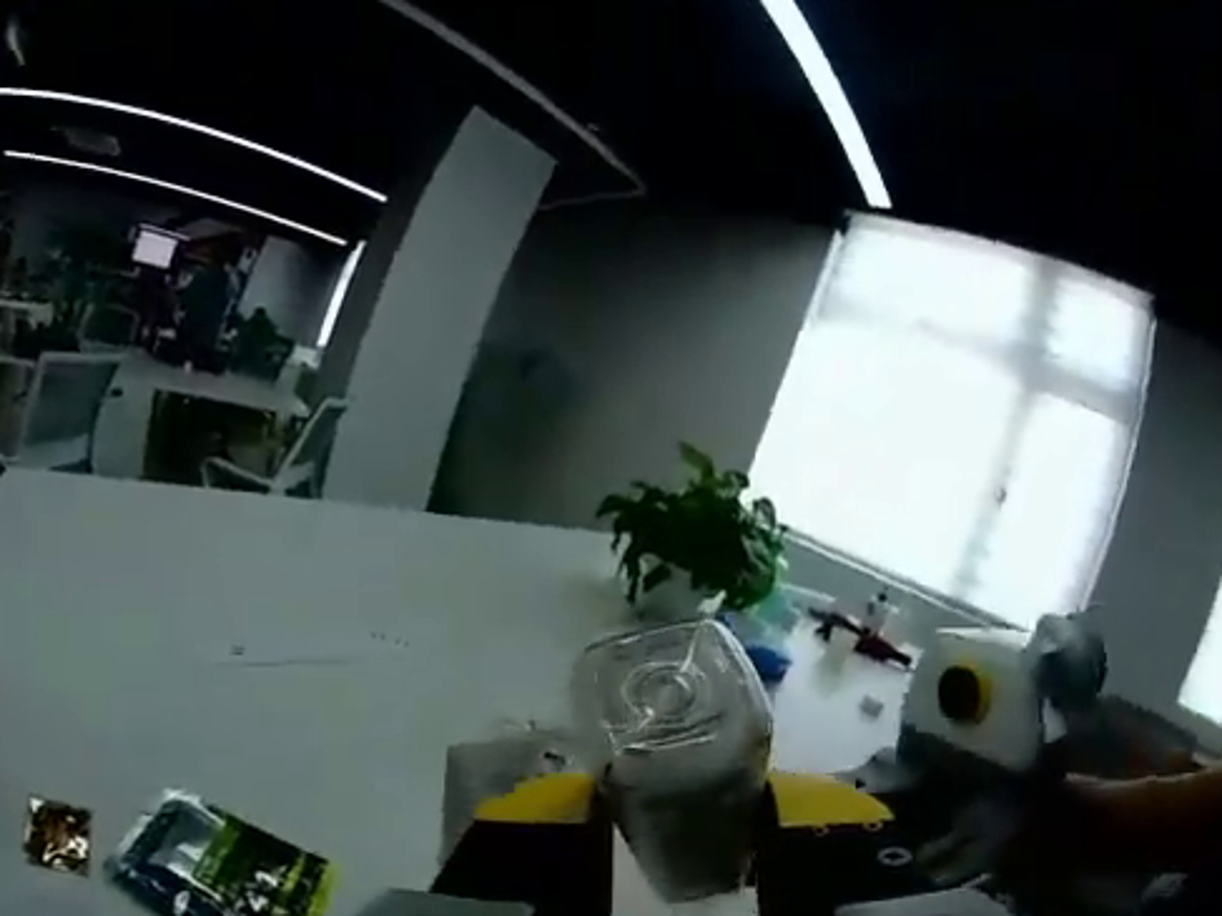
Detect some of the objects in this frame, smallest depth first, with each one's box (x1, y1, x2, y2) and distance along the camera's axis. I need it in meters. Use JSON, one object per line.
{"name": "green potted plant", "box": [597, 442, 783, 617], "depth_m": 1.051}
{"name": "office chair", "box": [201, 399, 349, 497], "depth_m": 1.610}
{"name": "office chair", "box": [231, 336, 296, 381], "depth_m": 2.702}

